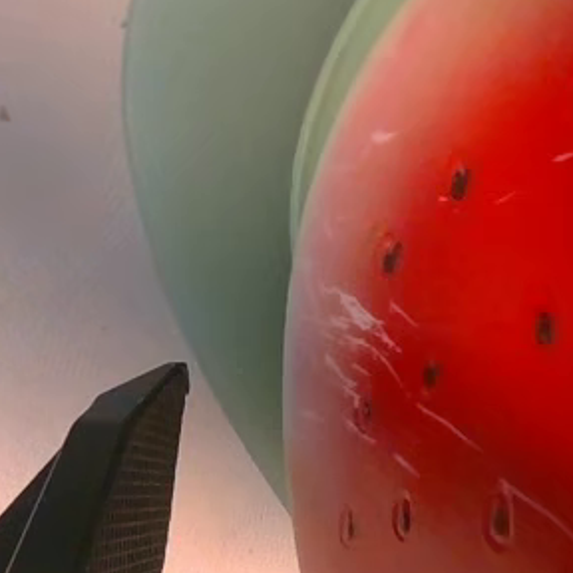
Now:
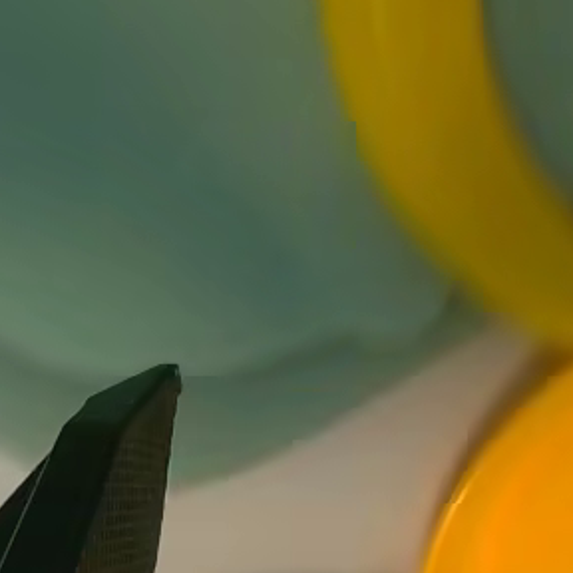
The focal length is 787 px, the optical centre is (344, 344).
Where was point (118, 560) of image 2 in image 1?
on the gripper
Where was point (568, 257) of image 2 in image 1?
out of view
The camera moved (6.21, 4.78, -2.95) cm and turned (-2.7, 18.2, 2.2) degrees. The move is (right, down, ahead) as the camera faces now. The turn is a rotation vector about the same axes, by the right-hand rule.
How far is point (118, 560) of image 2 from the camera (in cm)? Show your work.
Match in image 1: it moves with the camera, so can't triangulate
Depth ≈ 9.4 cm
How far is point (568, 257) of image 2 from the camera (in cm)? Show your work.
Match in image 1: out of view, so can't triangulate
Depth ≈ 22.2 cm
